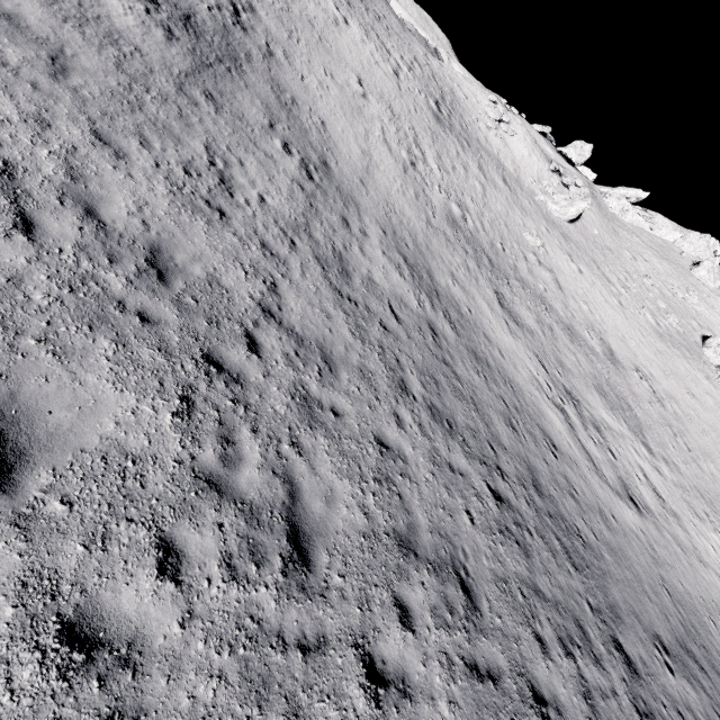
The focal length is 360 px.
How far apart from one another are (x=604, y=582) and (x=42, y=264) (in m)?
16.0

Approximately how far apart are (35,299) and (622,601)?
16434mm

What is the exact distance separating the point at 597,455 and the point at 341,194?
53.3 ft

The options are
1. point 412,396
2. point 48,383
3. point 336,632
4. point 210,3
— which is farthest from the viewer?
point 210,3

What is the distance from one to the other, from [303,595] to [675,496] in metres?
22.5

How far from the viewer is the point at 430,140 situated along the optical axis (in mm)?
25234

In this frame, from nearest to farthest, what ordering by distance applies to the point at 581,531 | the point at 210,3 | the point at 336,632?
the point at 336,632 → the point at 581,531 → the point at 210,3

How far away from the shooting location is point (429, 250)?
57.0 ft

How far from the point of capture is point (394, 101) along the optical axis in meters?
24.0

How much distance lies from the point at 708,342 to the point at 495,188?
81.7 ft

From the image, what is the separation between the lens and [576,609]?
946 cm

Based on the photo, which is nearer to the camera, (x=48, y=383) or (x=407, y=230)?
(x=48, y=383)

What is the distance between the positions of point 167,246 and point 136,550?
18.9ft

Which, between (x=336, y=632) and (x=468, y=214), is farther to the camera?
(x=468, y=214)

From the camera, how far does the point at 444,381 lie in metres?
11.8

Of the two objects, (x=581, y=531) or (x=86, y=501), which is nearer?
(x=86, y=501)

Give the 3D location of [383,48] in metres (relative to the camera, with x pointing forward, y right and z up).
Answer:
(27.42, 1.76, 23.69)

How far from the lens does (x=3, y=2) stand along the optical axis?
8047 millimetres

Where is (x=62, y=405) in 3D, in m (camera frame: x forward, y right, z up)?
(4.92, -4.07, -0.62)

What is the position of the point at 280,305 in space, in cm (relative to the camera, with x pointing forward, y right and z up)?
(879, -194, 133)

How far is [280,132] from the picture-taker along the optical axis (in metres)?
13.2

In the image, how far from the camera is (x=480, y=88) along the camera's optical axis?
39.7 meters

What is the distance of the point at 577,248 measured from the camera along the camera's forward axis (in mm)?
33625
